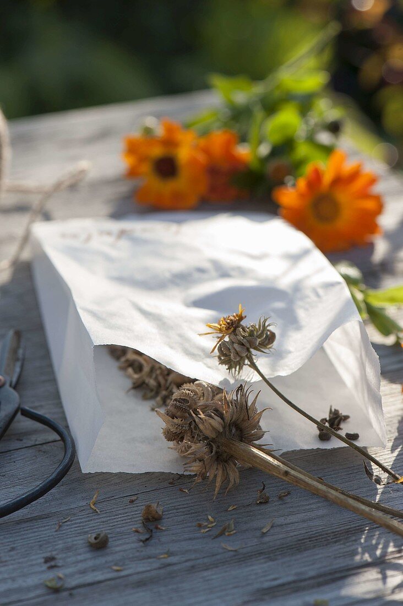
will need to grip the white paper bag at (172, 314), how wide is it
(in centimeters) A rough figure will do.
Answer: 12cm
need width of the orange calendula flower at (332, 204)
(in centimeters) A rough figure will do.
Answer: 5cm
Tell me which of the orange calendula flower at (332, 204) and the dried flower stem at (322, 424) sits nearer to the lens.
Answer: the dried flower stem
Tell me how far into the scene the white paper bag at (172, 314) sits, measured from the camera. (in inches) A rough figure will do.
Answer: 13in
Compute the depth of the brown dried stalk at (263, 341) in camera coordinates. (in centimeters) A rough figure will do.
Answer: 28cm
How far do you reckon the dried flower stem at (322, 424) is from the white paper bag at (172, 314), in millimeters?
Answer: 69mm
